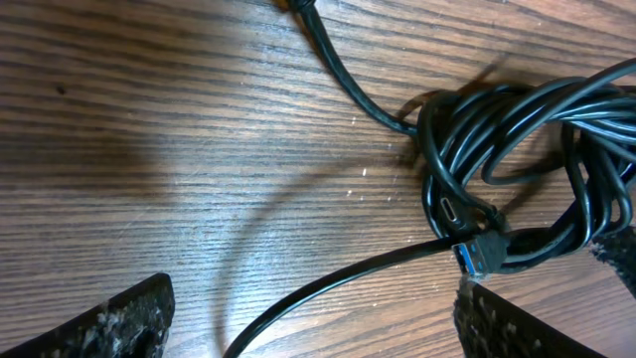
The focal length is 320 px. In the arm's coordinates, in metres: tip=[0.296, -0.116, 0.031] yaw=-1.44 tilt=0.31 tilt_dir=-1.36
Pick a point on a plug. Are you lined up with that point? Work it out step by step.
Plug: pixel (480, 253)
Going straight down, the gripper lands at: (284, 221)
Error right in the image ≈ 0.071 m
Error up in the image ≈ -0.008 m
Image right, in the arm's axes = (cos(yaw), sin(yaw)) = (cos(-1.44), sin(-1.44)) = (0.130, -0.991)
Image up, in the arm's axes = (-sin(yaw), cos(yaw)) = (0.991, 0.130)
Move = error right × image right + error up × image up = 0.071 × (0.130, -0.991) + (-0.008) × (0.991, 0.130) = (0.001, -0.071) m
New position = tip + move = (0.296, -0.116) + (0.001, -0.071) = (0.297, -0.187) m
Distance to move = √(0.001² + (-0.071)²) = 0.071 m
Lined up (within 0.02 m)? 0.071 ≥ 0.02, so no
